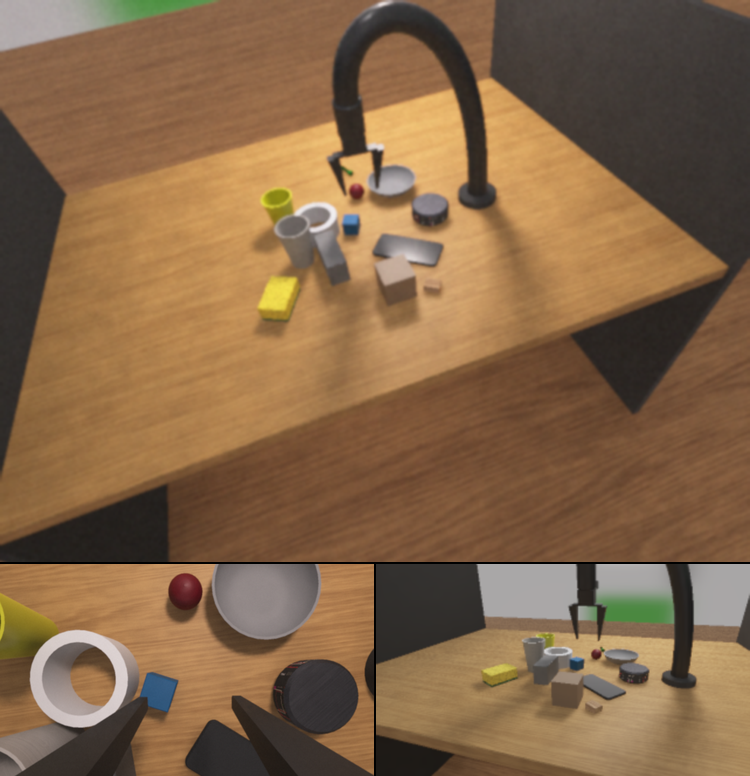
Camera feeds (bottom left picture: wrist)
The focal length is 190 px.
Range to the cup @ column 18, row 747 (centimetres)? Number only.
15.6
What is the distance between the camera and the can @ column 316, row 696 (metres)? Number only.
0.212
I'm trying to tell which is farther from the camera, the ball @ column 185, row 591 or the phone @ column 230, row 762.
phone
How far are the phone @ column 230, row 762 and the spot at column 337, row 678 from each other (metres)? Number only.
0.157
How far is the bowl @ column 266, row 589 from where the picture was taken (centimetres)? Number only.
24.0
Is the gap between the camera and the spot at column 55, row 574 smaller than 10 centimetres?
no
